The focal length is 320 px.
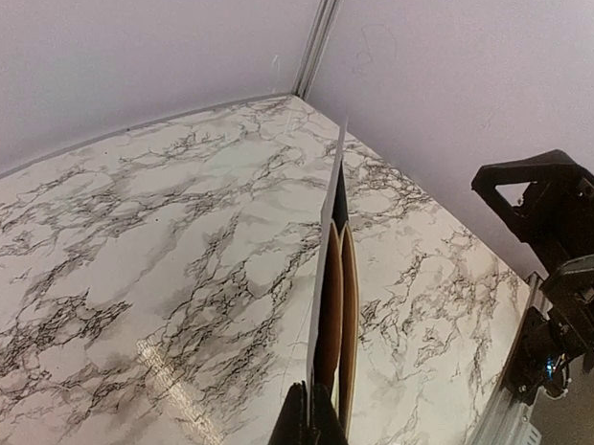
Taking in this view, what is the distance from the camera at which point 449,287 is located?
458 millimetres

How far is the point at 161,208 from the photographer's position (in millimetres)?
421

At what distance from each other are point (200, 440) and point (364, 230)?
0.370 m

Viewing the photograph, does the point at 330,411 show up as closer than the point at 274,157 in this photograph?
Yes

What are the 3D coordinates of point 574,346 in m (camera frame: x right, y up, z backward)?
(0.372, -0.165, -0.300)

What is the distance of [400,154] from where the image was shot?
699 millimetres

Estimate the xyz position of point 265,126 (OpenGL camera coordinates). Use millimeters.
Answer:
(-63, 192, -629)

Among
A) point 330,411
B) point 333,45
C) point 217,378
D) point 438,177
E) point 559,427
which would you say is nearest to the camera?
point 330,411

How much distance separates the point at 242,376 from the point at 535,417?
0.426 m

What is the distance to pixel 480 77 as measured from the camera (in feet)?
1.666

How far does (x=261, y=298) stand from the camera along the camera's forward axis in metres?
0.370

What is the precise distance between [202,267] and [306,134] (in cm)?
38.0

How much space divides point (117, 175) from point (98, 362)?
11.20 inches

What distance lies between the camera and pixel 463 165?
60.2 centimetres

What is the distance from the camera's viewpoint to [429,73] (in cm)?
57.8

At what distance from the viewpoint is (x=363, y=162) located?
2.075ft

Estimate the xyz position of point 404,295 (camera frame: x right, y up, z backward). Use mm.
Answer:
(150, -101, -427)

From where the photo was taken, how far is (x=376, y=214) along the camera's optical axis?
0.528 m

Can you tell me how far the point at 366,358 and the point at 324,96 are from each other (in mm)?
657

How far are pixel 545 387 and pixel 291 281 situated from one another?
443 millimetres

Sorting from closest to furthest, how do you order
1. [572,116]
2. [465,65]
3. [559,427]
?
[559,427]
[572,116]
[465,65]
